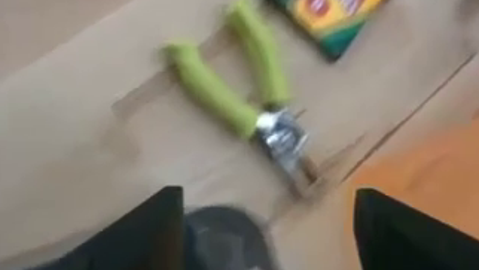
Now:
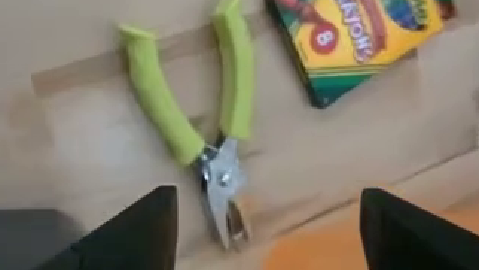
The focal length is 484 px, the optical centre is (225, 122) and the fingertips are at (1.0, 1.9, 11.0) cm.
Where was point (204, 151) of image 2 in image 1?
[259, 125]
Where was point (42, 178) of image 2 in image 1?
[140, 184]
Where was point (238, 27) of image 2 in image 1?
[251, 16]
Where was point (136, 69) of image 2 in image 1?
[190, 73]
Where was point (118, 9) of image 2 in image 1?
[154, 37]
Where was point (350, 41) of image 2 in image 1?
out of view
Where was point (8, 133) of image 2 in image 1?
[106, 156]
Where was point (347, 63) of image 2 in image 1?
[342, 18]
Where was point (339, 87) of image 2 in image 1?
[344, 38]
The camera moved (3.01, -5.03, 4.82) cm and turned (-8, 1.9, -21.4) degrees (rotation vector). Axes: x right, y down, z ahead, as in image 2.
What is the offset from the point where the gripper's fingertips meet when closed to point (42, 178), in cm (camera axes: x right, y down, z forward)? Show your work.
In image 1: (140, 184)
Lens distortion: small
Corrected for the turn = (140, 184) rotated by (8, -1.9, 21.4) degrees = (120, 80)
Disparity in y = 80 − 178 = -98 px
Pixels from centre = 80 − 122 = -42 px
Depth = (focal length × move down − pixels from centre × move ahead) / disparity = (484 × (-5.03) − (-42) × 4.82) / (-98) = (-2434.52 − (-202.44)) / (-98) = -2232.08 / (-98) = 22.8 cm
Right of the camera = (x − centre x) × depth / focal length = (42 − 225) × 22.8 / 484 = -8.6 cm
Down from the camera = (y − centre y) × depth / focal length = (178 − 122) × 22.8 / 484 = 2.6 cm
From the fingertips = (right, down, depth) − fingertips = (-8.6, 2.6, 22.8) − (1.0, 1.9, 11.0) = (-9.6, 0.7, 11.8) cm
Would closing now pinch that exact spot? no
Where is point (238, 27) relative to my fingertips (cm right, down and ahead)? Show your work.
In image 1: (251, 16)
Lens distortion: small
Corrected for the turn = (251, 16) rotated by (8, -1.9, 21.4) degrees = (287, -41)
Disparity in y = -41 − 27 = -68 px
Pixels from centre = -41 − 122 = -163 px
Depth = (focal length × move down − pixels from centre × move ahead) / disparity = (484 × (-5.03) − (-163) × 4.82) / (-68) = (-2434.52 − (-785.66)) / (-68) = -1648.86 / (-68) = 24.2 cm
Right of the camera = (x − centre x) × depth / focal length = (238 − 225) × 24.2 / 484 = 0.6 cm
Down from the camera = (y − centre y) × depth / focal length = (27 − 122) × 24.2 / 484 = -4.8 cm
From the fingertips = (right, down, depth) − fingertips = (0.6, -4.8, 24.2) − (1.0, 1.9, 11.0) = (-0.4, -6.7, 13.2) cm
Would closing now pinch that exact spot? no
